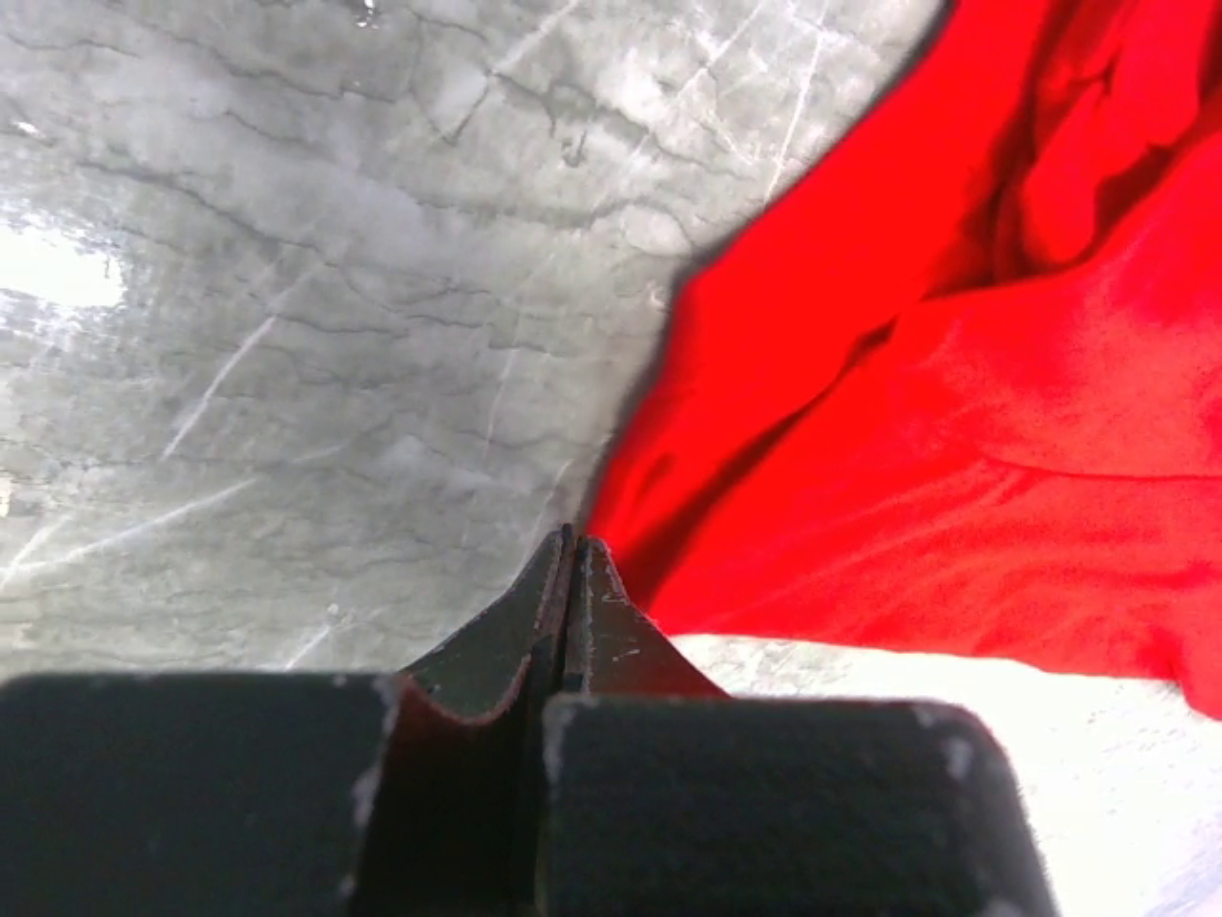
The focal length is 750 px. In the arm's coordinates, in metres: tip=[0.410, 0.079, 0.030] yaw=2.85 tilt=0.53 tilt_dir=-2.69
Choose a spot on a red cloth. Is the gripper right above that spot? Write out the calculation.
Red cloth: pixel (927, 428)
Spot straight below the gripper: (547, 503)
Gap right in the picture ≈ 0.092 m
Gap up in the picture ≈ 0.008 m
Picture right, in the arm's axes = (cos(yaw), sin(yaw)) = (cos(2.85), sin(2.85)) = (-0.958, 0.287)
Picture up, in the arm's axes = (-sin(yaw), cos(yaw)) = (-0.287, -0.958)
Move = gap right × picture right + gap up × picture up = 0.092 × (-0.958, 0.287) + 0.008 × (-0.287, -0.958) = (-0.090, 0.019) m
New position = tip + move = (0.410, 0.079) + (-0.090, 0.019) = (0.320, 0.098) m
Distance to move = √((-0.090)² + 0.019²) = 0.092 m
Lined up (within 0.02 m)? 0.092 ≥ 0.02, so no
